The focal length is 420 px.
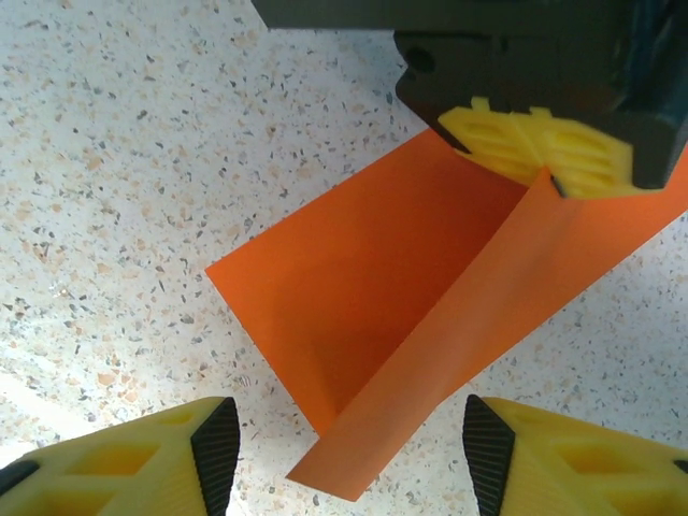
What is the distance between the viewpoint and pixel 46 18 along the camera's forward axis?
150 mm

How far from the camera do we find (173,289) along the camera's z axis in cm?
15.1

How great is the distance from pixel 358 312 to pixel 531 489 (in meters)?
0.105

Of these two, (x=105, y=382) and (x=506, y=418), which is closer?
(x=506, y=418)

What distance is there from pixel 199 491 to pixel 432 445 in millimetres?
118

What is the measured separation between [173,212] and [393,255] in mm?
85

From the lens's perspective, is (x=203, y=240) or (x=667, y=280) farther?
(x=667, y=280)

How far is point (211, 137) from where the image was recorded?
0.159m

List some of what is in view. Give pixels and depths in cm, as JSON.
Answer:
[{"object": "sheet", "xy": [410, 290], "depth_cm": 16.8}]

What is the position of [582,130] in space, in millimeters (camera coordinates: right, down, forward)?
(42, -23, 74)

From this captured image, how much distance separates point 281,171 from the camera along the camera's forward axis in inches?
6.45

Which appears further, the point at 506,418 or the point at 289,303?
the point at 289,303

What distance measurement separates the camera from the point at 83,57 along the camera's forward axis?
152mm

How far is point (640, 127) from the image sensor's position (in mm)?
64

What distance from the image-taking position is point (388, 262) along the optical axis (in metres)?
0.168

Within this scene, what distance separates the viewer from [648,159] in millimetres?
74

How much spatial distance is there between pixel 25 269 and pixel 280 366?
0.093 m

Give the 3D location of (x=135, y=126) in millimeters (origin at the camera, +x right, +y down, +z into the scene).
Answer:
(-77, -50, 154)
